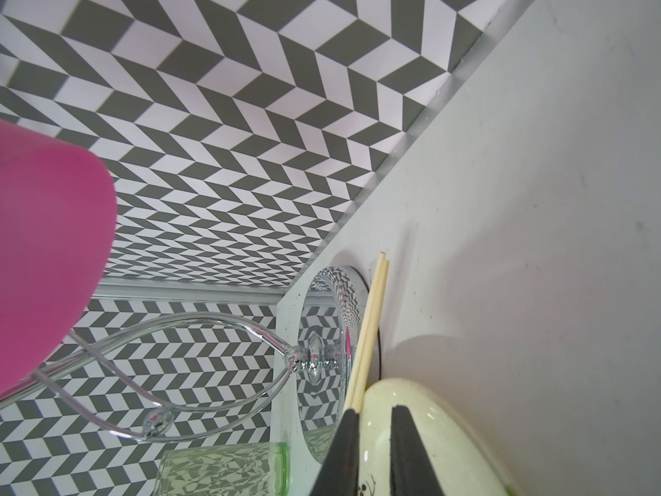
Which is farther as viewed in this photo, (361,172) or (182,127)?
(361,172)

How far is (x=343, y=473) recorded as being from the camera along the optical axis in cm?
6.2

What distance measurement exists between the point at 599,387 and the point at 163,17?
23.7cm

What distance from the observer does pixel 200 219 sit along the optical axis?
347 mm

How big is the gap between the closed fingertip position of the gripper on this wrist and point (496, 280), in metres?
0.08

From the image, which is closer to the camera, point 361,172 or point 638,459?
point 638,459

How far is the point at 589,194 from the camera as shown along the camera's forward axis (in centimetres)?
8.7

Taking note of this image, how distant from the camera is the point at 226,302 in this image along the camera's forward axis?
587 millimetres

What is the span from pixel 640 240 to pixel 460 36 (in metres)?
0.14

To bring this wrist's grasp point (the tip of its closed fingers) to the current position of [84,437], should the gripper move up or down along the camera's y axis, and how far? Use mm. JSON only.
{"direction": "down", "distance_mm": 214}

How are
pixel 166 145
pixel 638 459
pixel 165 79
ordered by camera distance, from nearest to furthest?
1. pixel 638 459
2. pixel 165 79
3. pixel 166 145

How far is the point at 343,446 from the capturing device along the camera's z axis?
0.07 metres

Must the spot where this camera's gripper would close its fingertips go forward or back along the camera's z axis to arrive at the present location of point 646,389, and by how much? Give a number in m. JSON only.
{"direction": "back", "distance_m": 0.027}

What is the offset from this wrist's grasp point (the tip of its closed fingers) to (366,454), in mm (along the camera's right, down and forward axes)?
(10, 58, 63)

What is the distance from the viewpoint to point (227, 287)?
58.8 centimetres

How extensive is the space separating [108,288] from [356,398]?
549mm

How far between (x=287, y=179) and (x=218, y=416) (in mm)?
466

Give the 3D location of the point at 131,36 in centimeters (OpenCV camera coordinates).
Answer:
(-10.5, -10.5, 16.4)

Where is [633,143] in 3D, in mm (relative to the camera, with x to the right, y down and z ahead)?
(94, -31, 77)

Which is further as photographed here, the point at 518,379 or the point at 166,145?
the point at 166,145

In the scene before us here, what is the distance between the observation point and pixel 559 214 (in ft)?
0.31

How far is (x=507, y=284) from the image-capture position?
111 mm

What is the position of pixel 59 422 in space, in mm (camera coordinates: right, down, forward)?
(-399, 242, 448)

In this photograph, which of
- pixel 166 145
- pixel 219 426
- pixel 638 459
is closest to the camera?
pixel 638 459

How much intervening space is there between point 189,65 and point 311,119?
79 millimetres

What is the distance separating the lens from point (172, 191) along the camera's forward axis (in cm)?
29.2

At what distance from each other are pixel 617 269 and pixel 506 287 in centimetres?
3.9
